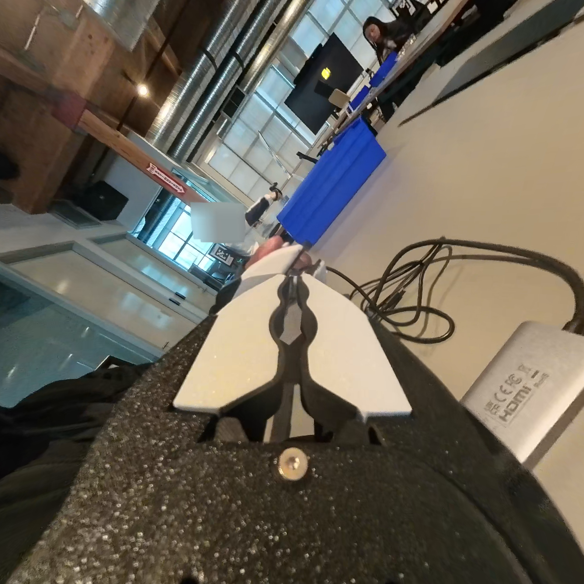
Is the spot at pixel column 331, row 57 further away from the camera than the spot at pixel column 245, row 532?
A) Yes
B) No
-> A) Yes
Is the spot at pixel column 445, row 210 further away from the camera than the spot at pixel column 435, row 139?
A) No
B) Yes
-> A) No
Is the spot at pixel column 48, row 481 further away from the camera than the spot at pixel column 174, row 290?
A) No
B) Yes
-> A) No
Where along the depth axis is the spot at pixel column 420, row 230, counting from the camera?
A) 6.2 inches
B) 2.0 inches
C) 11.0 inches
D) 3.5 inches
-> C) 11.0 inches
